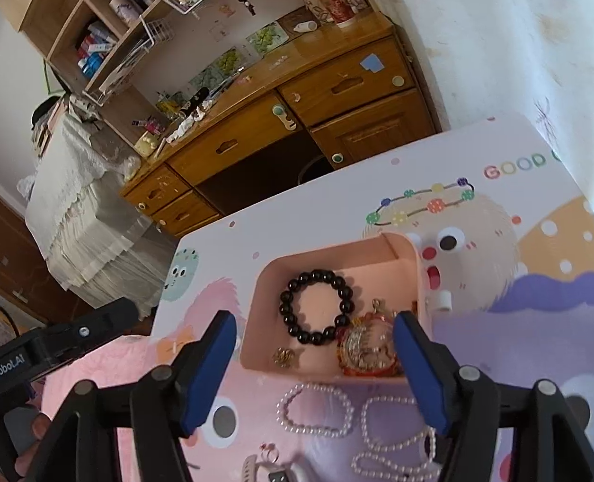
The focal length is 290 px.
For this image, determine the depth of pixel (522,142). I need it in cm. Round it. 26 cm
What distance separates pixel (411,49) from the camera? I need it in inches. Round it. 21 in
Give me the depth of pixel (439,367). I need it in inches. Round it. 3 in
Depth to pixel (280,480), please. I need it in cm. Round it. 21 cm
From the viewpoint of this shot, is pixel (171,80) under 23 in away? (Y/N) N
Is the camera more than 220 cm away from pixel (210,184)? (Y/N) N
